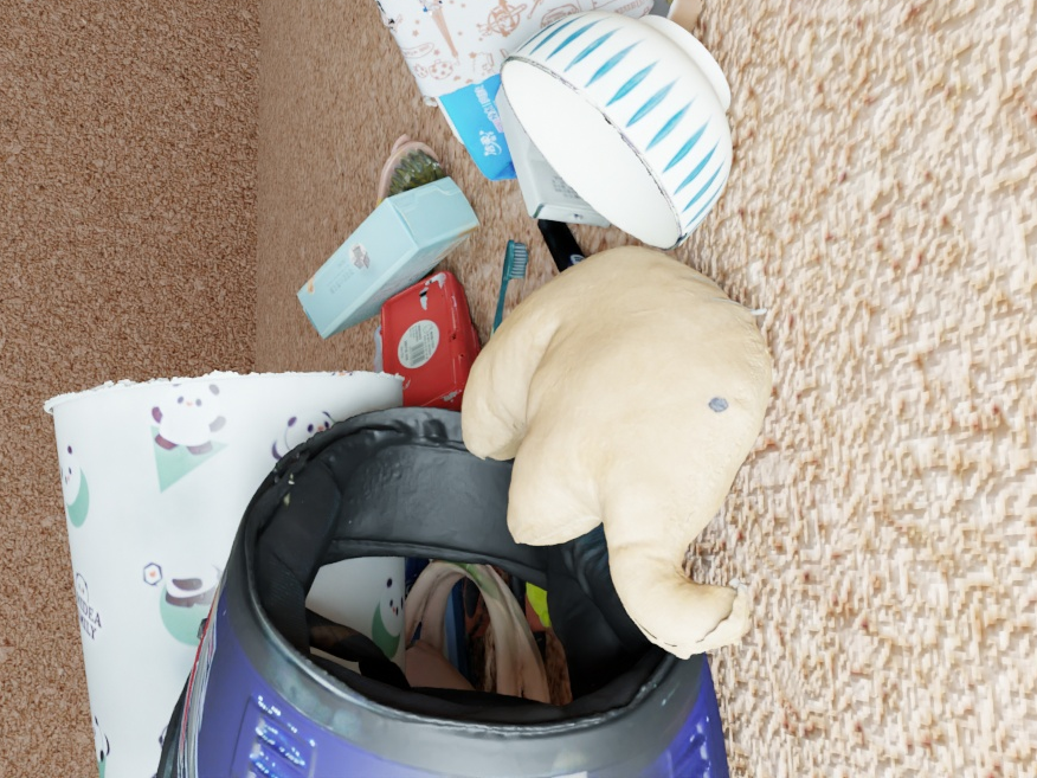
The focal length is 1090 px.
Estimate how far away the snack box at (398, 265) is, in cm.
91.7
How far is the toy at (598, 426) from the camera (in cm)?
46.9
